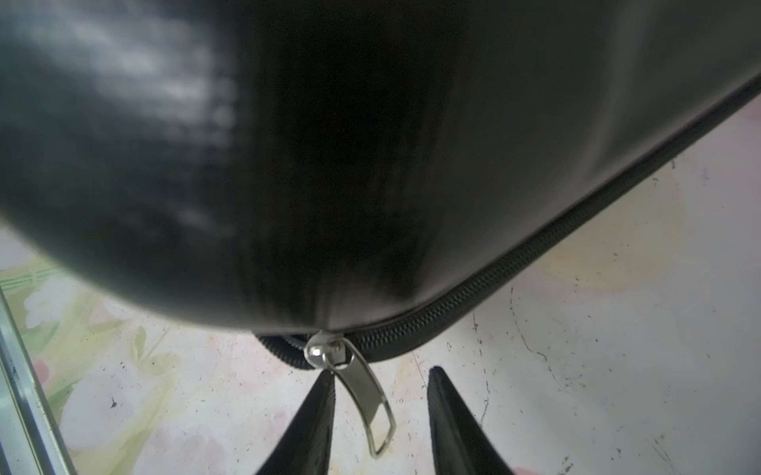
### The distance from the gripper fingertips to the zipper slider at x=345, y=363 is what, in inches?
0.6 inches

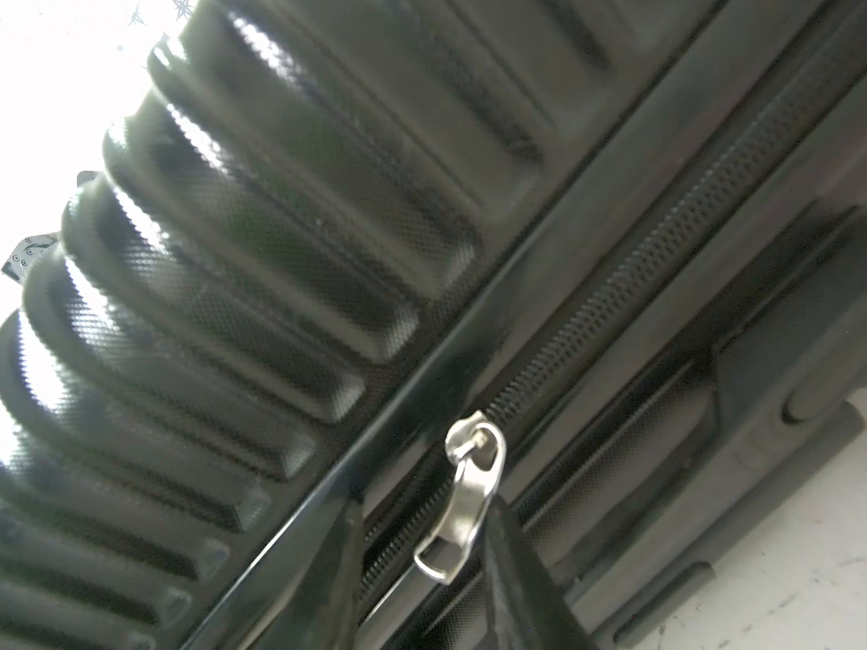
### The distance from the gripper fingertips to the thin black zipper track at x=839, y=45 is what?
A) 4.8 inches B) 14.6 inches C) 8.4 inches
A

